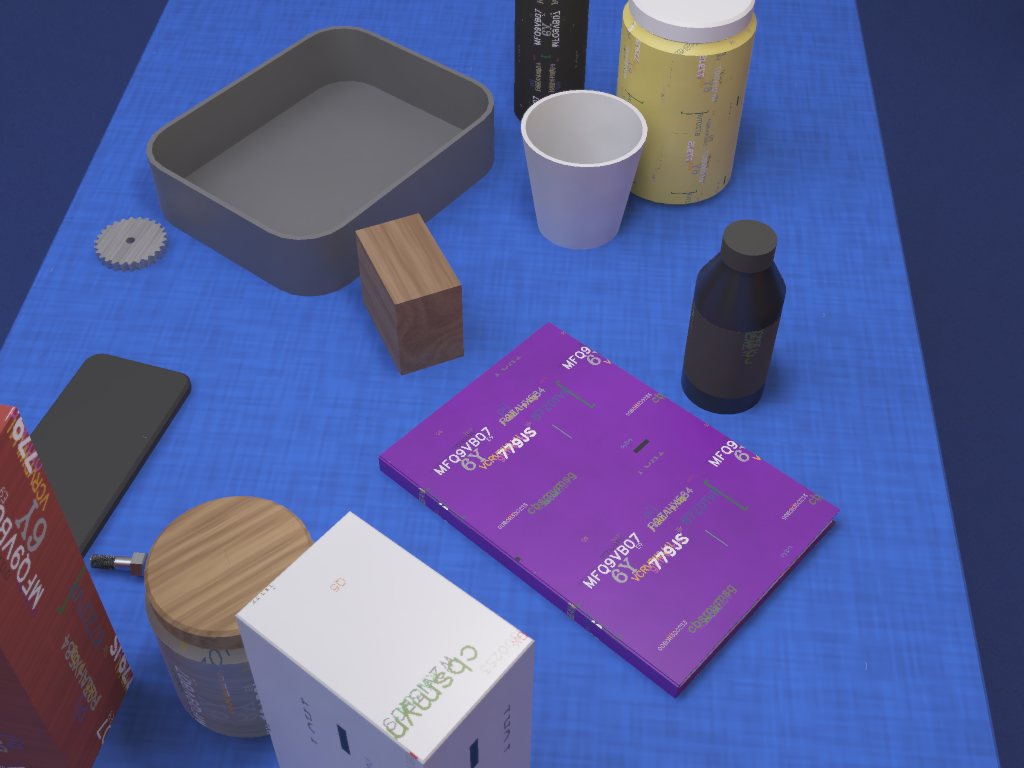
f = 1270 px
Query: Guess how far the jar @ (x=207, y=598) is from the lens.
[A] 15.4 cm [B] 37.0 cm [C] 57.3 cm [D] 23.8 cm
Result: [C] 57.3 cm
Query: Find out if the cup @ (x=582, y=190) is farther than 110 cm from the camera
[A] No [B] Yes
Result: [A] No
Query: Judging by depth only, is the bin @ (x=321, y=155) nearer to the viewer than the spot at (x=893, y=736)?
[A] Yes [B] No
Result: [B] No
